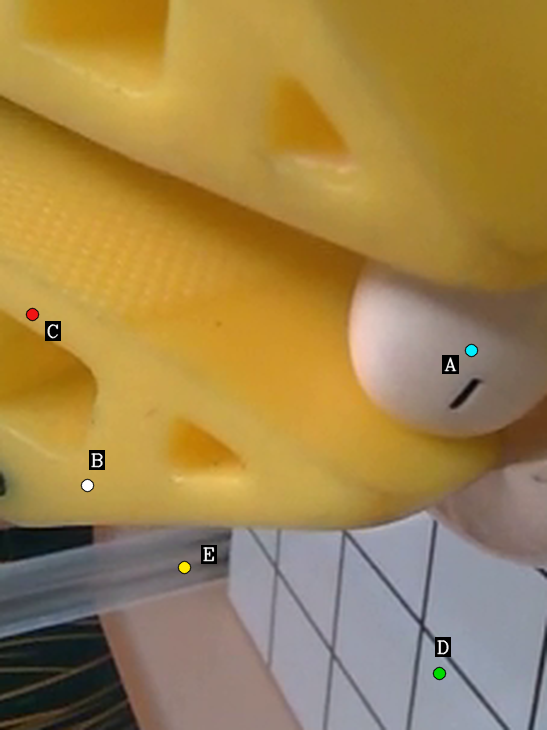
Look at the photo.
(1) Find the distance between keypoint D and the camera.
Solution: about 0.566 m
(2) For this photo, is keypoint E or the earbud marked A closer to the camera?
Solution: the earbud marked A
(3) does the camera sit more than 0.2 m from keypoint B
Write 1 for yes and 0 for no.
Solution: 0
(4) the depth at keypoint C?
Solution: about 0.068 m
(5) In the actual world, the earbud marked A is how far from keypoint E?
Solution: about 0.886 m
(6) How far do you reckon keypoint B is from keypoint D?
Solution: about 0.529 m
